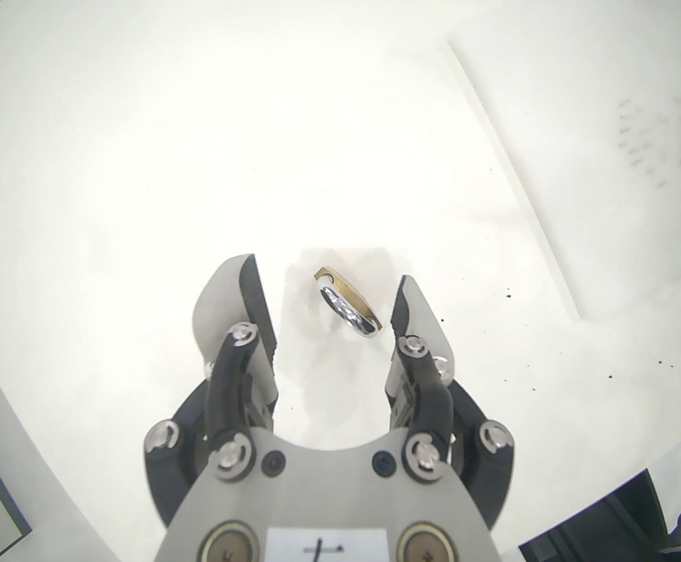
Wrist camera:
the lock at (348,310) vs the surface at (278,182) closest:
The lock at (348,310).
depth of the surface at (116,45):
16.3 cm.
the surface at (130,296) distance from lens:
17.8 cm.
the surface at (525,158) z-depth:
15.8 cm.
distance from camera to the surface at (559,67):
15.1 cm.
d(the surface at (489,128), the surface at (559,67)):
6.1 cm.
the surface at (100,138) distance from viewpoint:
16.9 cm.
